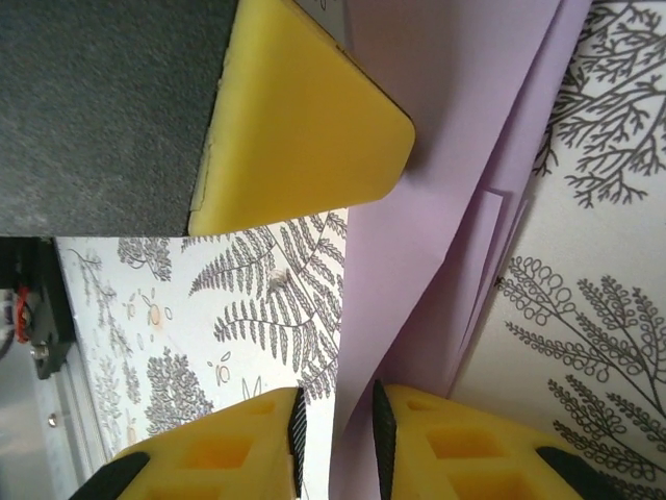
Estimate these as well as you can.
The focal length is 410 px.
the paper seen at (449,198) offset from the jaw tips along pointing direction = 1 cm
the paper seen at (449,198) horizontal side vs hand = right
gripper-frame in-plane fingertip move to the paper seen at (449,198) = right by 2 cm, up by 5 cm
